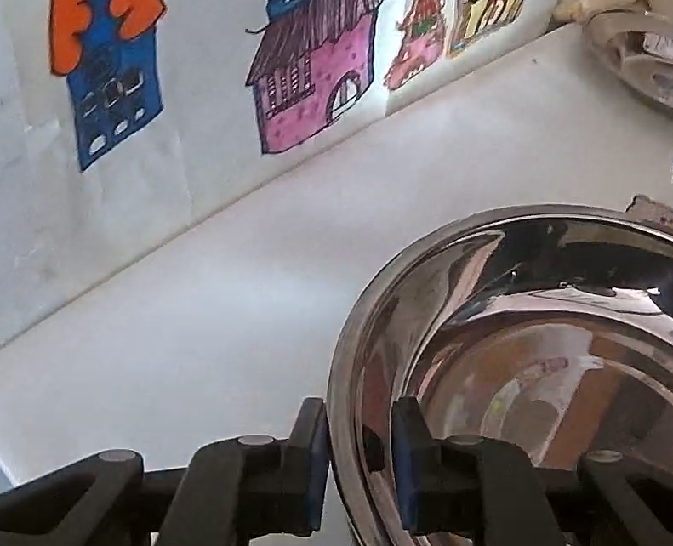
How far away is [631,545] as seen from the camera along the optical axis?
0.221 ft

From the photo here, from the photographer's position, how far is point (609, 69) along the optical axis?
0.373 metres

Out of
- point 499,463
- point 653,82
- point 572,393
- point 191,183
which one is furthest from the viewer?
point 653,82

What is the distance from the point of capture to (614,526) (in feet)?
0.242

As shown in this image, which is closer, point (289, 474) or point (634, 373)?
point (289, 474)

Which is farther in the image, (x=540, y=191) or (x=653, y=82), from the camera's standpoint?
(x=653, y=82)

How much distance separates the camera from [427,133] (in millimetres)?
309

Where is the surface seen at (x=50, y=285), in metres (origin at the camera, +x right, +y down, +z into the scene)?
(-0.105, 0.005, 0.218)

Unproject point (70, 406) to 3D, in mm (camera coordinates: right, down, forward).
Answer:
(-89, 45, 197)

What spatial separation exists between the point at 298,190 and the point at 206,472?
0.637 ft

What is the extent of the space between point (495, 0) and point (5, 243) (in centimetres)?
29.3

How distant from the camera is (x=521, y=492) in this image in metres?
0.082

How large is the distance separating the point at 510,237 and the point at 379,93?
0.475 ft

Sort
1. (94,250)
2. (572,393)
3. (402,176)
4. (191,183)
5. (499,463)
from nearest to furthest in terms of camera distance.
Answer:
1. (499,463)
2. (572,393)
3. (94,250)
4. (191,183)
5. (402,176)

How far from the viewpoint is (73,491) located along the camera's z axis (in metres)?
0.085

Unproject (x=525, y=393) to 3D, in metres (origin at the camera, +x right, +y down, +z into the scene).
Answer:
(0.056, 0.036, 0.183)

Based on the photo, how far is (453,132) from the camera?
31.2 cm

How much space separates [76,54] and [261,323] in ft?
0.368

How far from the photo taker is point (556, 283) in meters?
0.200

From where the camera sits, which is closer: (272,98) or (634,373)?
(634,373)

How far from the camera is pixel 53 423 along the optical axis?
0.193 meters

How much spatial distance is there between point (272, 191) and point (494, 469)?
0.197 m

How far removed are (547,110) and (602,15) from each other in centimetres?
12.7
